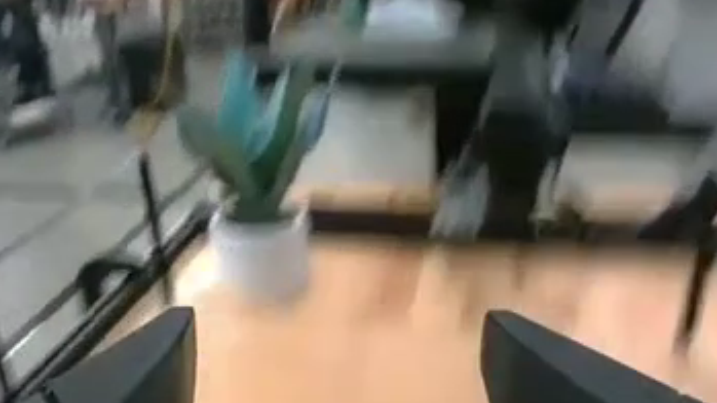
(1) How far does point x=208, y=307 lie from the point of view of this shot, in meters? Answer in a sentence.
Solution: The range from the camera to point x=208, y=307 is 0.544 m.
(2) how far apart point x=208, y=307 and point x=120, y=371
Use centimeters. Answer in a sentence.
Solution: The 3D distance between point x=208, y=307 and point x=120, y=371 comes to 48.2 cm.
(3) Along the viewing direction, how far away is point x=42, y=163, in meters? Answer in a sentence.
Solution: Point x=42, y=163 appears at a camera distance of 2.815 m.
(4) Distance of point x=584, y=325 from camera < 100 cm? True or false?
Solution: True.
